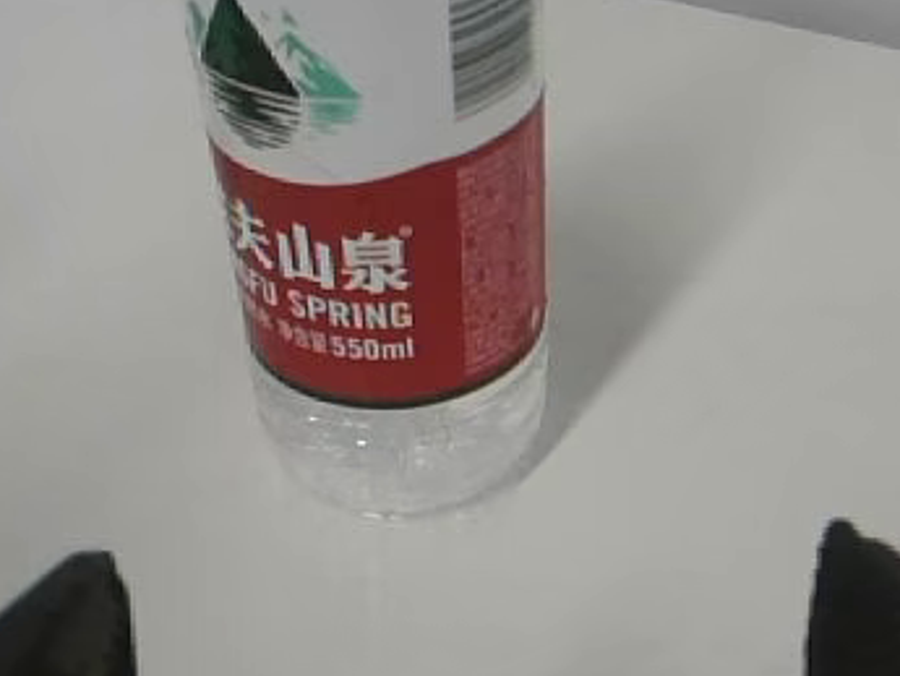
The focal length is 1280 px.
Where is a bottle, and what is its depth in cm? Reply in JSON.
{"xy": [361, 173], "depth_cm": 22.3}
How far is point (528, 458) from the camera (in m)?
0.292
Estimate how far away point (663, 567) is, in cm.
26.4
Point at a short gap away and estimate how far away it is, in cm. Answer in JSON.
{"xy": [463, 666], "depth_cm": 24.7}
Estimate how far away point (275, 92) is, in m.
0.217
